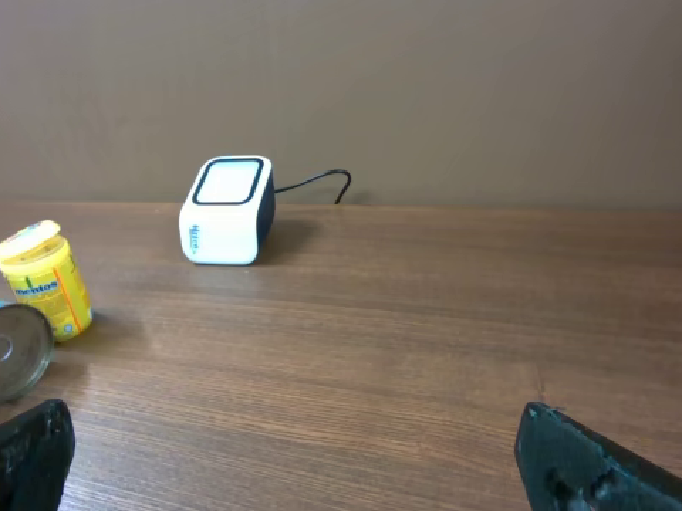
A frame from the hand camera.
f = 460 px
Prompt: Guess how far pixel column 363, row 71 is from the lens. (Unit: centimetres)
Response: 56.2 centimetres.

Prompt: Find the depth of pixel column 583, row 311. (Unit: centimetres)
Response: 41.1 centimetres.

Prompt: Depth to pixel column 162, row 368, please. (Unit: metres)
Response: 0.363 metres.

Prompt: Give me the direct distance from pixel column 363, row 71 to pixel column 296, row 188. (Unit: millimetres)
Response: 181 millimetres.

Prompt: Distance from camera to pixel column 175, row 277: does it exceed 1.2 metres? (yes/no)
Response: No.

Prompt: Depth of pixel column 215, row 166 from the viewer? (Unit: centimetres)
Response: 54.5 centimetres.

